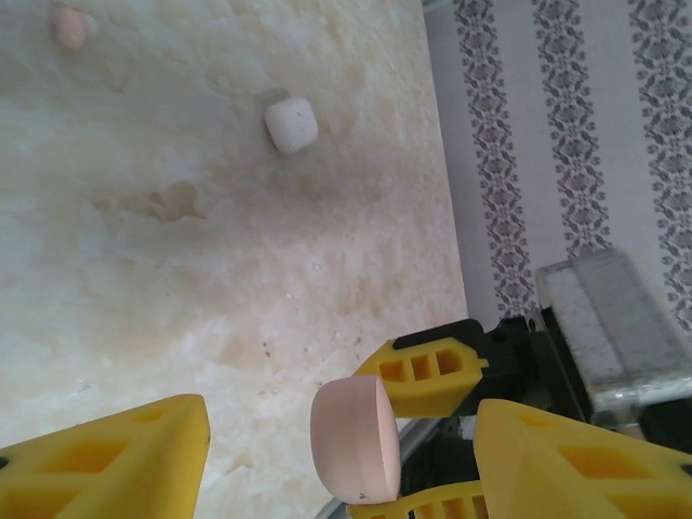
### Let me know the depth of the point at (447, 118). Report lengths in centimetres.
84.0

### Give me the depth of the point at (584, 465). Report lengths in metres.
0.069

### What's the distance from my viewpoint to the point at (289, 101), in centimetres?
38.0

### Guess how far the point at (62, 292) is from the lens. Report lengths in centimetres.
22.4

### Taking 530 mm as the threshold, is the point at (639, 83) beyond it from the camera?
Yes.

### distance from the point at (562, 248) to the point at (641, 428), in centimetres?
72.6

